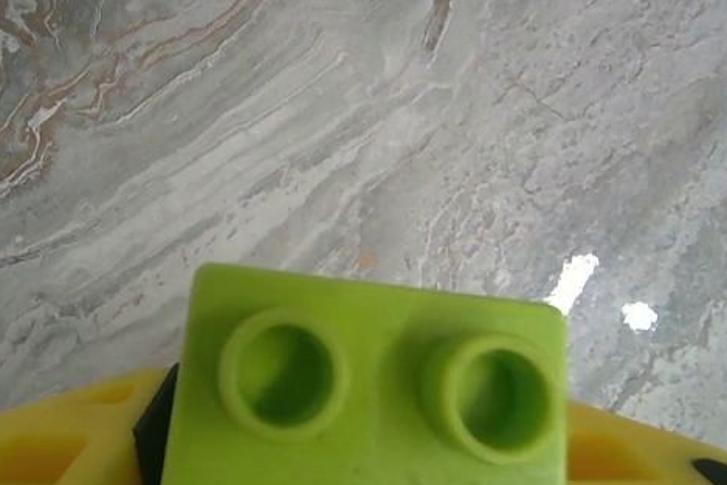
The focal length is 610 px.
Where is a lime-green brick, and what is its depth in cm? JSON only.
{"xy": [347, 411], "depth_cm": 4.9}
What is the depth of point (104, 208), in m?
0.152
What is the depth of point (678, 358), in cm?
16.5
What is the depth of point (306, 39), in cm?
17.4
